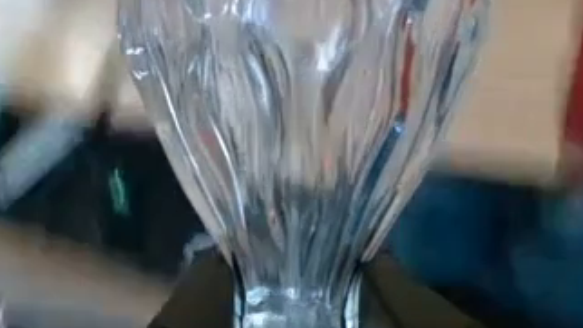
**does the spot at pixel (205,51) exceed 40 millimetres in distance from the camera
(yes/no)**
yes

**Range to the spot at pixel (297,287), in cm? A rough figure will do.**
9 centimetres

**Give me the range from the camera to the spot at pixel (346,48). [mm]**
94 millimetres

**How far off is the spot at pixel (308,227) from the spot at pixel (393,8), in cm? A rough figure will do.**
4 centimetres

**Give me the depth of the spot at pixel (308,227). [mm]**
92 millimetres

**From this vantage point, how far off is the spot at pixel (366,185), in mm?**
94 millimetres

